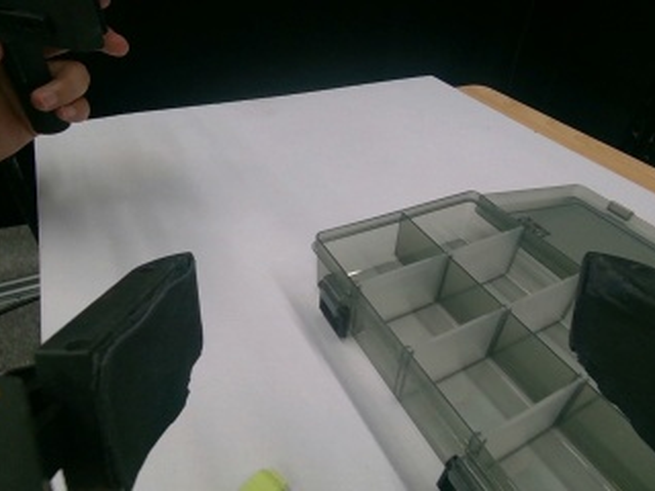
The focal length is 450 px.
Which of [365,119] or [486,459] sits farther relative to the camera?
[365,119]

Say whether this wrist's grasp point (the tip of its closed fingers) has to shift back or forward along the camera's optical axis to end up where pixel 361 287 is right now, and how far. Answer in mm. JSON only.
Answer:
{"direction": "forward", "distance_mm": 126}

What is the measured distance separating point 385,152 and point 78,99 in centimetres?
26.8

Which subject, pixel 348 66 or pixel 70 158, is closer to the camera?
pixel 70 158

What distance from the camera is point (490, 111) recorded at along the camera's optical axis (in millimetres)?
548

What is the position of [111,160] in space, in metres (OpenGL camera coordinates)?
(-0.198, 0.078, -0.415)

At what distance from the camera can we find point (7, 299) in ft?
3.81

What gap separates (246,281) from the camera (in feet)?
0.97

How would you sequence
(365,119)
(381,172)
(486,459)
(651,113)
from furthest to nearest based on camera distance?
(651,113) > (365,119) > (381,172) > (486,459)

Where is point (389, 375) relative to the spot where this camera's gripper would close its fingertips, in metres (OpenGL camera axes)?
(0.019, -0.060, -0.116)

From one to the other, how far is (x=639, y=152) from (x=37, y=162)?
75.44 inches

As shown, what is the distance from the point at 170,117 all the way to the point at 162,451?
1.253 feet

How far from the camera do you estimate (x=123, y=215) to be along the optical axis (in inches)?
13.78

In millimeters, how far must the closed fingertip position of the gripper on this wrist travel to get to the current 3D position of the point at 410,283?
151

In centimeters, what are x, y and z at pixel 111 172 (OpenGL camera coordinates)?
(-18.9, 6.4, -39.8)

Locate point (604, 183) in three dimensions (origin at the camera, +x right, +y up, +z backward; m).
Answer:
(0.268, 0.060, -0.418)

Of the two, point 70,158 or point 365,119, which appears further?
point 365,119

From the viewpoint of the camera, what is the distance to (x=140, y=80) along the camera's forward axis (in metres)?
0.90

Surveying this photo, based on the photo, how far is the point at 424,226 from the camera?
0.31 m

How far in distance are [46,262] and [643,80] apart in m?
1.63

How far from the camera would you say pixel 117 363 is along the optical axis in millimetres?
62

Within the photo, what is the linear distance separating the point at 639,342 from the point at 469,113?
0.51 meters

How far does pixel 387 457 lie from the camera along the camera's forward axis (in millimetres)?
207

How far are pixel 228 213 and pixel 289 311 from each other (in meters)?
0.12

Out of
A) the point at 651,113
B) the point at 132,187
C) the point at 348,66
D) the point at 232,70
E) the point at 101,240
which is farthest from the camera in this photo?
the point at 651,113

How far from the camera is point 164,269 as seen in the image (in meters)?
0.08

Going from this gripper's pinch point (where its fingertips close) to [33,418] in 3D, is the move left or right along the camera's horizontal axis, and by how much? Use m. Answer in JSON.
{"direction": "left", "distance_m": 0.050}
